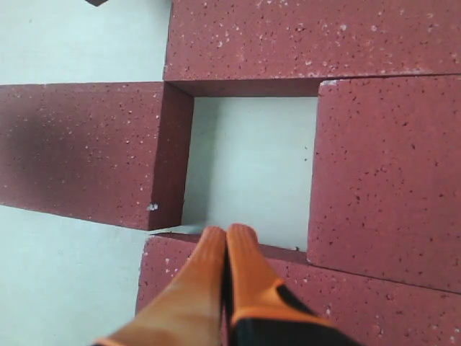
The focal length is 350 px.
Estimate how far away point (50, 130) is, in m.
0.330
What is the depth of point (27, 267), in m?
0.394
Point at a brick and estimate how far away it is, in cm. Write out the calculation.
Position in the image: (91, 151)
Edge pixels: (96, 83), (96, 221)
Span in pixels = 221 - 83 = 138 px
True span ≈ 11.9 cm
Distance = focal length × true span / span in pixels = 350 × 11.9 / 138 = 30.2 cm
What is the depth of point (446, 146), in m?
0.200
